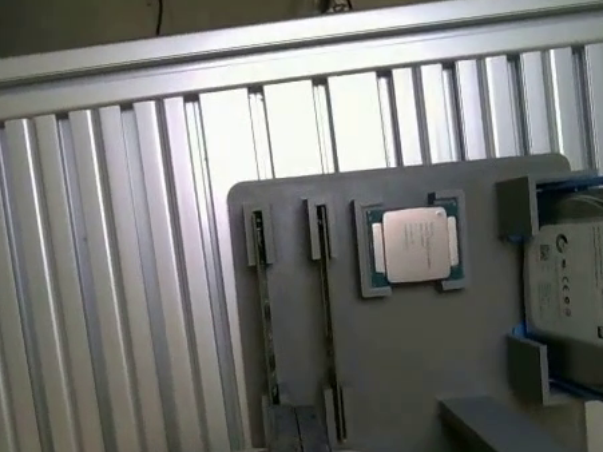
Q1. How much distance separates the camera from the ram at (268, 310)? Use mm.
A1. approx. 314 millimetres

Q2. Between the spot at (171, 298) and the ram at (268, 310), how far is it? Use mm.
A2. approx. 61 millimetres

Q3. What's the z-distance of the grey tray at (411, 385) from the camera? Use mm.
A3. approx. 321 millimetres

